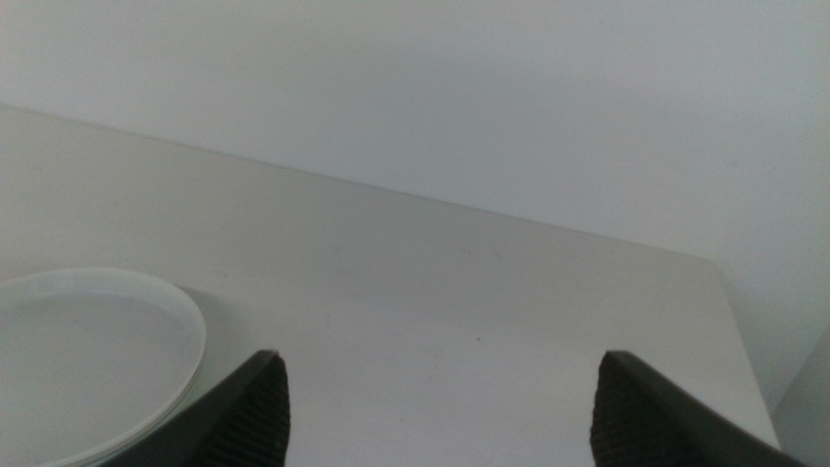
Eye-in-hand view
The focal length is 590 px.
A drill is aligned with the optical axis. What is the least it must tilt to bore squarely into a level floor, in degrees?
57 deg.
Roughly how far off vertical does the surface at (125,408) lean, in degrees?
87 deg.
